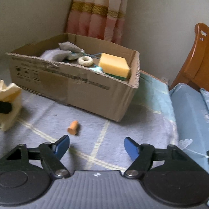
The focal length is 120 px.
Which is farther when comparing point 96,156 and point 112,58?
point 112,58

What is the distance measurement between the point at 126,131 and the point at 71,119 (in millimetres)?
96

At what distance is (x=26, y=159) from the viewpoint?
0.190ft

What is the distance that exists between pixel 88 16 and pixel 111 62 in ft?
1.68

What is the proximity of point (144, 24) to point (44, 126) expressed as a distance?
107.6 centimetres

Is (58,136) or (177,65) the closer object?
(58,136)

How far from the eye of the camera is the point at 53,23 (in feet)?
1.61

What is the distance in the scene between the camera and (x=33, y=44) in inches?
8.99

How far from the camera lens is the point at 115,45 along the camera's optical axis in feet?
1.14

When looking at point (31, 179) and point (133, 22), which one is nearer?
point (31, 179)

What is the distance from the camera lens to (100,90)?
170 millimetres

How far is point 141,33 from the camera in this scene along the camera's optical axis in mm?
878

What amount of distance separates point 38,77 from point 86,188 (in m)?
0.20

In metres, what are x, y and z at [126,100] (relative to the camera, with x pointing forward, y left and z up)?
(0.171, -0.032, 0.005)

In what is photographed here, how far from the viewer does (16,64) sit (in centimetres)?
17.3

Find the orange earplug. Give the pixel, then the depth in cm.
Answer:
[73,127], 17.0 cm

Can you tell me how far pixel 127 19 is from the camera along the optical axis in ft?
2.71

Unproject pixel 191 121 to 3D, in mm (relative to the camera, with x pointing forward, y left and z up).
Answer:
(546, -503, -86)
